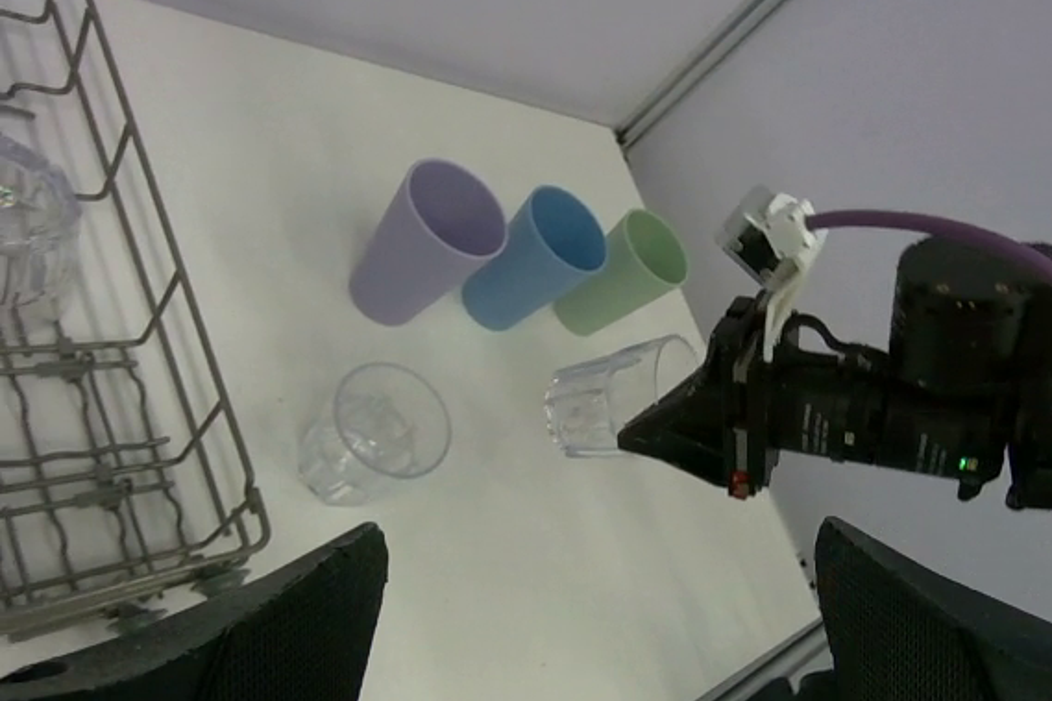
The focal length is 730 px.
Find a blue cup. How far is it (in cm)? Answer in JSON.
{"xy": [540, 246], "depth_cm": 58.6}
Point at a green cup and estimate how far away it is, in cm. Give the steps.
Location: (635, 274)
Edges: (571, 331), (672, 230)
Size in pixels = √((672 − 571)² + (331 − 230)²) = 143 px
True size ≈ 14.5 cm
Depth = focal length × true size ÷ size in pixels = 730 × 14.5 ÷ 143 = 74.0 cm
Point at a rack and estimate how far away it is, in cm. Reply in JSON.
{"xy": [130, 496], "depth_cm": 43.1}
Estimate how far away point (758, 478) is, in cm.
39.4
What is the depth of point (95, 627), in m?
0.393
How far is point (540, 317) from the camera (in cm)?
74.3
